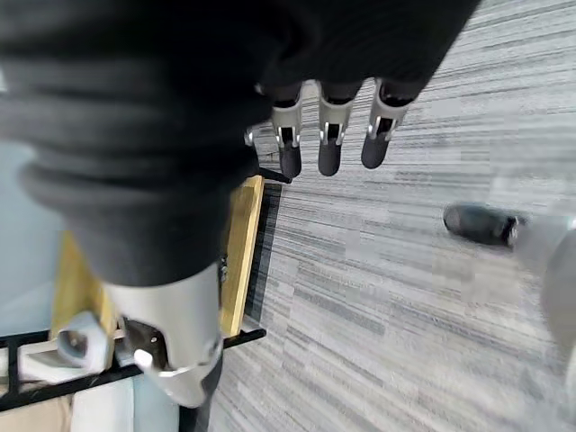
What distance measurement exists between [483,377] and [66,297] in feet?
3.221

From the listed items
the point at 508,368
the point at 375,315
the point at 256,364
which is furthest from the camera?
the point at 256,364

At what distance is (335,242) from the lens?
0.791 m

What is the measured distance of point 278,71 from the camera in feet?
0.225

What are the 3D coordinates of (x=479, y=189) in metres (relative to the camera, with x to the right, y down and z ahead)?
(0.401, -0.082, 0.557)

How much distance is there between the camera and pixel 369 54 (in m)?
0.066

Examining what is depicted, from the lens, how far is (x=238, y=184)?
0.218 feet

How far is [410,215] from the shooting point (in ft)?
2.121

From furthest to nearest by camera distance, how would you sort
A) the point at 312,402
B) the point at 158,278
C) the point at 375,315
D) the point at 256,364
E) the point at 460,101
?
the point at 256,364 → the point at 312,402 → the point at 375,315 → the point at 460,101 → the point at 158,278

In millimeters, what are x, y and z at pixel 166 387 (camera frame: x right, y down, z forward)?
(-31, 44, 81)

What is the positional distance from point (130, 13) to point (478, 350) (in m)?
0.694

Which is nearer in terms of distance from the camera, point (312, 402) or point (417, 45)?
point (417, 45)

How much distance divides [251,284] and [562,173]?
0.857 m

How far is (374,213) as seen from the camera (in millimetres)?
711

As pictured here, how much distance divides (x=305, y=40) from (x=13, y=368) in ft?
2.760

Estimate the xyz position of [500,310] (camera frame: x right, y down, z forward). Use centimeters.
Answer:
(41.4, 14.4, 52.0)

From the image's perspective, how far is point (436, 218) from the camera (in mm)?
609

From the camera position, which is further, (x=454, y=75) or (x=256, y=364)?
(x=256, y=364)

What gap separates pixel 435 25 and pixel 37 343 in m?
0.975

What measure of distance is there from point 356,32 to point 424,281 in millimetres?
654

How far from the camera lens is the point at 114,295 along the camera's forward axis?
6.7 centimetres

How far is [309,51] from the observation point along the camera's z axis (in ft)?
0.205

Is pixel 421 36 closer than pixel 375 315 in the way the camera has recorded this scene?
Yes
